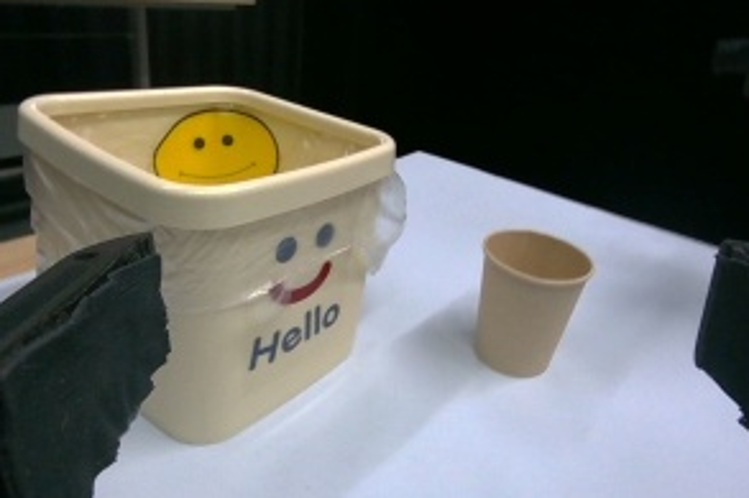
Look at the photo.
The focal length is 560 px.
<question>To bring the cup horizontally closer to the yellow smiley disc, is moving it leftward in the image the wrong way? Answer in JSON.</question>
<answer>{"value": "no"}</answer>
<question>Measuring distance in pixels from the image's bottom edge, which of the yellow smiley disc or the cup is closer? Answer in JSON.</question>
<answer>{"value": "the cup"}</answer>
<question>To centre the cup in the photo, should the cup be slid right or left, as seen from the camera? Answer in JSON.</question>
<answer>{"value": "left"}</answer>
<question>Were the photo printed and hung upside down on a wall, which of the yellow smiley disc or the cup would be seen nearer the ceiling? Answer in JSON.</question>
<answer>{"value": "the cup"}</answer>
